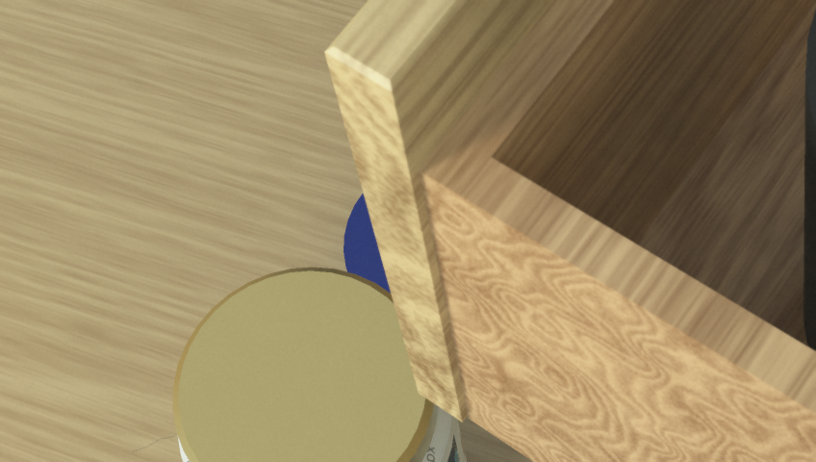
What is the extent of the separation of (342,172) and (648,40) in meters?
0.300

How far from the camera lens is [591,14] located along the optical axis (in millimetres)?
256

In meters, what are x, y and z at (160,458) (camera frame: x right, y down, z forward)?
(-0.083, 0.076, 0.537)

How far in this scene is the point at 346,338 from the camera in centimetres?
41.1

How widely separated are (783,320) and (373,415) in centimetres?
10.7

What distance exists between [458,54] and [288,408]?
0.613ft

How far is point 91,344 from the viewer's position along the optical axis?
1.830ft

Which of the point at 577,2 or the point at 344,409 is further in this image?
the point at 344,409

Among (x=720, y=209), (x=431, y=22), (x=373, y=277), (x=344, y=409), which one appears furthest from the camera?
(x=373, y=277)

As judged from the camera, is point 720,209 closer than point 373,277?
Yes

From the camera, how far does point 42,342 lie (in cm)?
56.0

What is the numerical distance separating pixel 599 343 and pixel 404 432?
14.7 cm

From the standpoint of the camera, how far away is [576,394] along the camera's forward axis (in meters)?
0.288

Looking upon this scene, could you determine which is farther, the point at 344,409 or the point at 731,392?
the point at 344,409

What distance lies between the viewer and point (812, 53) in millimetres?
262

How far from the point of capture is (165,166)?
585 millimetres

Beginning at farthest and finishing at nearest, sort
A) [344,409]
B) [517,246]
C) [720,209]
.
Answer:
[344,409] > [720,209] > [517,246]

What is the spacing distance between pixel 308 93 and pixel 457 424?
189 millimetres

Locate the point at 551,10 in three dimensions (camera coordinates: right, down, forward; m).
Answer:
(0.023, -0.035, 0.257)

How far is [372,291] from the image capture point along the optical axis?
41.6cm

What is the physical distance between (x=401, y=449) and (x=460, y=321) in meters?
0.106

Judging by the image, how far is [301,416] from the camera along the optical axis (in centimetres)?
40.3

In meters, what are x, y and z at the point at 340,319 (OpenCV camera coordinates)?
(-0.017, 0.023, 0.413)
